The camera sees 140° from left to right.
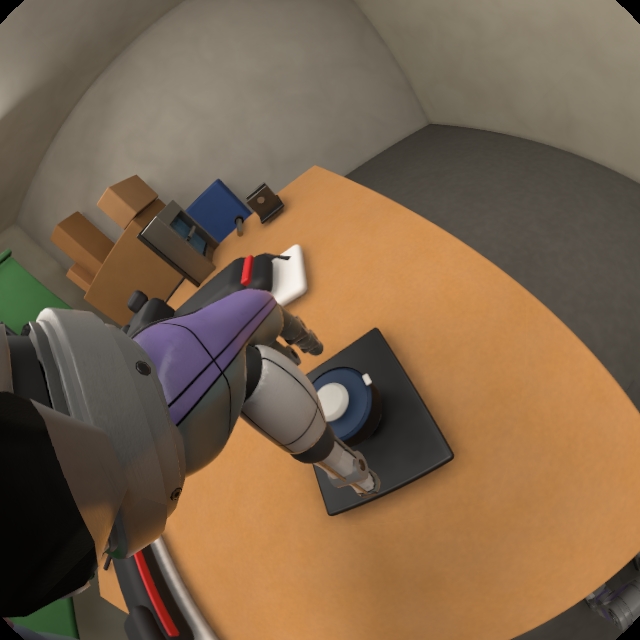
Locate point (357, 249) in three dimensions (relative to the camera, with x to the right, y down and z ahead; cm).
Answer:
(6.3, -11.8, 42.6)

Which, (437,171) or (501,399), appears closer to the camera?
(501,399)

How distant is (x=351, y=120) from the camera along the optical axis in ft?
7.080

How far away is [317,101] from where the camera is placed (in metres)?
1.958

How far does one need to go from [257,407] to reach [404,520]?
19.6 cm

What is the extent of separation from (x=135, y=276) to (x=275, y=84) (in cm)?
215.4

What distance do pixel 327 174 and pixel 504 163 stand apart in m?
1.541

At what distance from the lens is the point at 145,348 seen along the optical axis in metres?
0.060

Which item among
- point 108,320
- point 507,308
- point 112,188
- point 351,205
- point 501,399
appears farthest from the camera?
point 108,320

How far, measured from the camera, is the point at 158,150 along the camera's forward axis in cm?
183.0

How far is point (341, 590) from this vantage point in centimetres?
15.4

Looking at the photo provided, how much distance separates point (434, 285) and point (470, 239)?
1154mm

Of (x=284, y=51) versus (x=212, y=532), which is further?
(x=284, y=51)

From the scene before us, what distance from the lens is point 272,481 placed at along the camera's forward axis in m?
0.271

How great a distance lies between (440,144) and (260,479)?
2719 millimetres

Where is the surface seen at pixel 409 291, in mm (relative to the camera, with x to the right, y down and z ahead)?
(113, -36, 316)

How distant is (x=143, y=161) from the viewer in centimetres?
183.8

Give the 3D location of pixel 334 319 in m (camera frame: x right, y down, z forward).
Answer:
(0.020, -0.001, 0.366)

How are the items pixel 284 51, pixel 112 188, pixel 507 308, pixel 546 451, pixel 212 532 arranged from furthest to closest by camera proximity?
1. pixel 284 51
2. pixel 112 188
3. pixel 212 532
4. pixel 507 308
5. pixel 546 451

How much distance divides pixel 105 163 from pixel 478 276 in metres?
3.126

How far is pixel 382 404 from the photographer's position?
0.238 metres

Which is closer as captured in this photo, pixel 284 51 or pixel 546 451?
pixel 546 451

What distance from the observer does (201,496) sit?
314 mm
